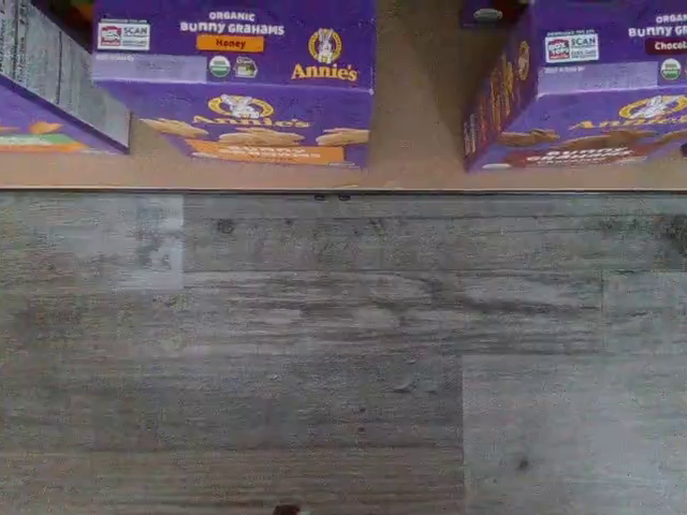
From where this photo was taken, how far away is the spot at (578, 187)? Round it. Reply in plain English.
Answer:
51 centimetres or so.
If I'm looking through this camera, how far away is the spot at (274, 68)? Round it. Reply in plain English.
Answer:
Roughly 31 centimetres.
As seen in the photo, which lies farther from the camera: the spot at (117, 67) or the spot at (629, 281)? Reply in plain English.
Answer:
That's the spot at (629, 281).
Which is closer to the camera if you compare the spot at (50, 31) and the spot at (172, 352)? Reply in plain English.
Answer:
Looks like the spot at (50, 31).
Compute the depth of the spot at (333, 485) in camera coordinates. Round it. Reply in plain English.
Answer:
57 centimetres.
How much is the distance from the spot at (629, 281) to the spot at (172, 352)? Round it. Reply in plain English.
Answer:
Around 41 centimetres, point to point.
